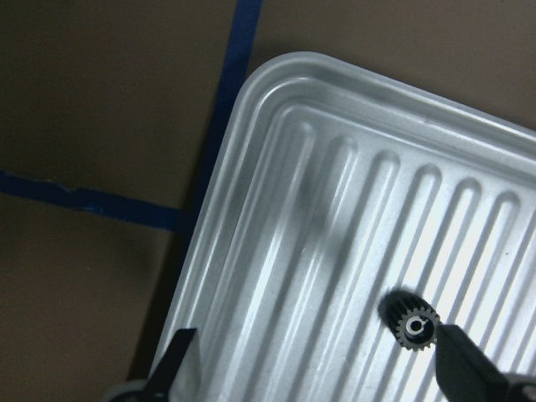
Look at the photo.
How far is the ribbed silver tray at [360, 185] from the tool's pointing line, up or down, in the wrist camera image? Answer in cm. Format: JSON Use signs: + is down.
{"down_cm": -5.7}

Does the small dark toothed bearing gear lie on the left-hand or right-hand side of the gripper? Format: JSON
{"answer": "right"}

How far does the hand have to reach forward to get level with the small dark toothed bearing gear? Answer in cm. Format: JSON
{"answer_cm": 1.8}

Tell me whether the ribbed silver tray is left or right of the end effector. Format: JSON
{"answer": "right"}

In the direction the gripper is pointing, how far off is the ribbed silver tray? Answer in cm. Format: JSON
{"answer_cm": 2.4}

